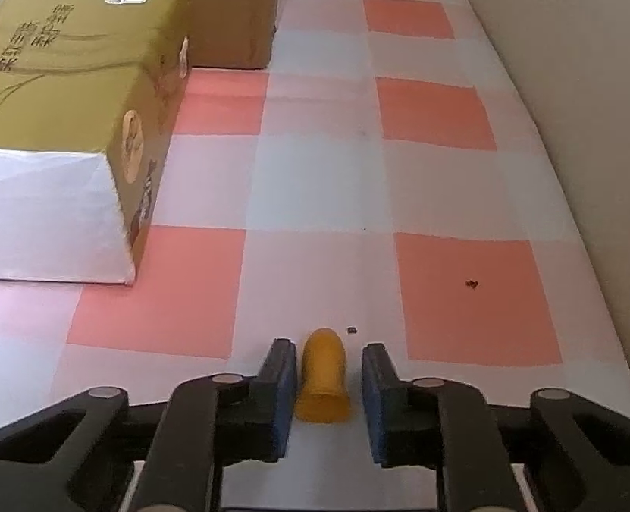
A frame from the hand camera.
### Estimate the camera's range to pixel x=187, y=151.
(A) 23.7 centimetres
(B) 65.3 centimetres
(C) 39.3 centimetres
(A)

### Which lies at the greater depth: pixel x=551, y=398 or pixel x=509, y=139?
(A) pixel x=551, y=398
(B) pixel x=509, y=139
(B)

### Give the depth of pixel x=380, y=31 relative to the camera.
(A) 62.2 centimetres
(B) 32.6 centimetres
(B)

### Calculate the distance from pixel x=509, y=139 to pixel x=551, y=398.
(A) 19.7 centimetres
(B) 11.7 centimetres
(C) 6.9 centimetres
(A)

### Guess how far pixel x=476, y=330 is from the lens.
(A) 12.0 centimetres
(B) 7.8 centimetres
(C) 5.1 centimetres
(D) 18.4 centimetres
(D)

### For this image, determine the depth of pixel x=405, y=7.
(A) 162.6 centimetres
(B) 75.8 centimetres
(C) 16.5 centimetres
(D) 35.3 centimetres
(D)

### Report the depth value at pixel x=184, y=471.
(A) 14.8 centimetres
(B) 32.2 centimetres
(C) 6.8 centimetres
(C)

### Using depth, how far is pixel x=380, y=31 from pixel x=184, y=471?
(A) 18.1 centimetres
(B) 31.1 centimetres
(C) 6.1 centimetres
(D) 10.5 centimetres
(B)

